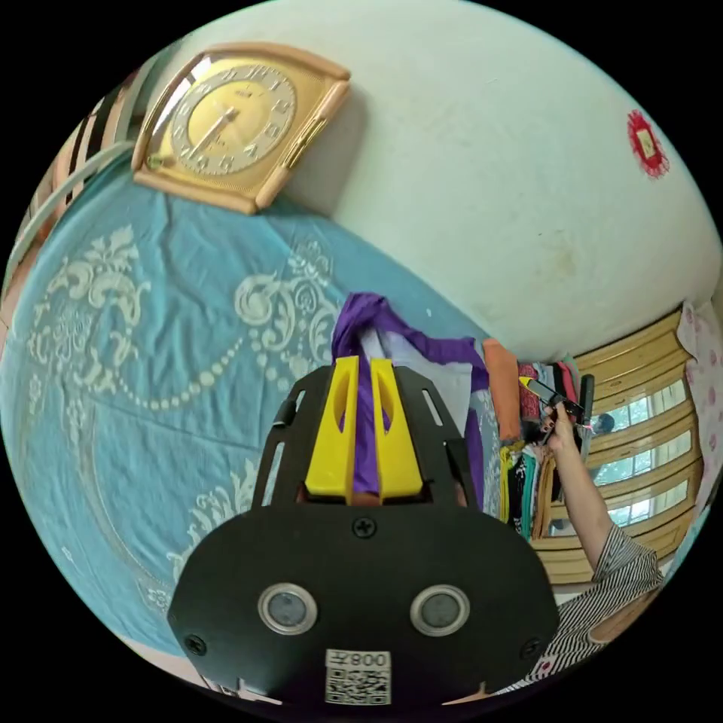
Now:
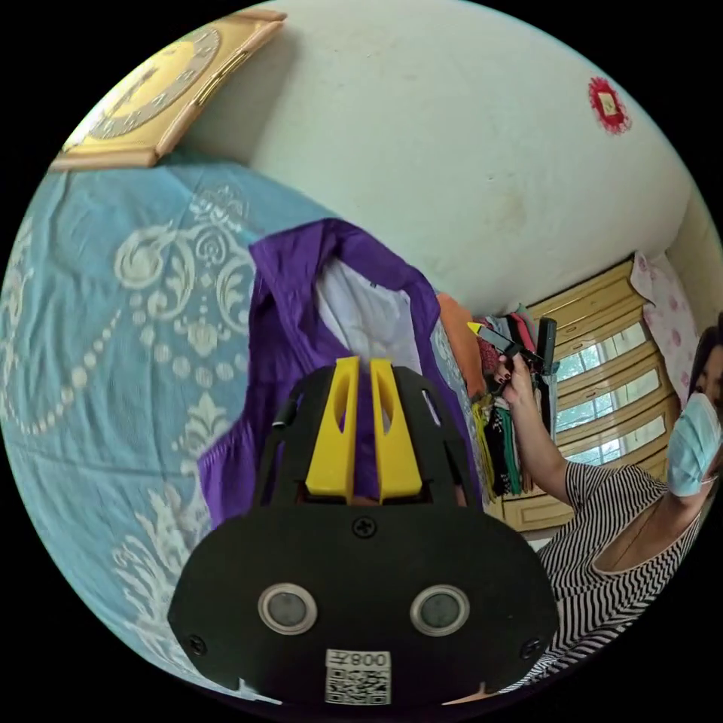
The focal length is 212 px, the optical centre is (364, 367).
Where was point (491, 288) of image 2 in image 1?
[540, 336]
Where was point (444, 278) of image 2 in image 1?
[495, 324]
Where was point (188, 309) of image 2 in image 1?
[290, 345]
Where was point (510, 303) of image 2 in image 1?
[559, 352]
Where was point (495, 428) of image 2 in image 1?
[518, 472]
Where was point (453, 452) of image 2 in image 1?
on the gripper
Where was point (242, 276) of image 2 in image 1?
[327, 323]
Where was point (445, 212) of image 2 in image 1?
[497, 268]
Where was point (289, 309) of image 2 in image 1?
moved
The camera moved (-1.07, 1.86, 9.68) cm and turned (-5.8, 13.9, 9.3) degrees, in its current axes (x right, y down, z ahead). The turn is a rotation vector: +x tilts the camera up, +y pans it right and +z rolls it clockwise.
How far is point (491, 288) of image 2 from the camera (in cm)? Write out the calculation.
In image 1: (540, 336)
Lens distortion: too large to triangulate
Depth: about 89.3 cm
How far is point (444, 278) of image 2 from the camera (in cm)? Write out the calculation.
In image 1: (495, 324)
Lens distortion: too large to triangulate
Depth: about 76.4 cm
